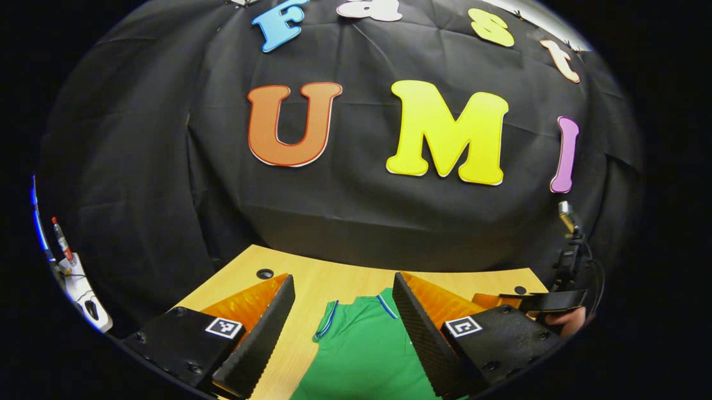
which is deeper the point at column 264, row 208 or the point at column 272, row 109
The point at column 264, row 208
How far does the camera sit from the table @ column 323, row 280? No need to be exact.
22 inches
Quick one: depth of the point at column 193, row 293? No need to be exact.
14 inches
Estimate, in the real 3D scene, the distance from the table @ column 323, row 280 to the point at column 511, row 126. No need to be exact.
30 inches
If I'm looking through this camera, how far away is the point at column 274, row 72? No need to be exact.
20 inches
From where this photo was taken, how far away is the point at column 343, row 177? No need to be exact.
22 inches
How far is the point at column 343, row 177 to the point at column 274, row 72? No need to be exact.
18 inches
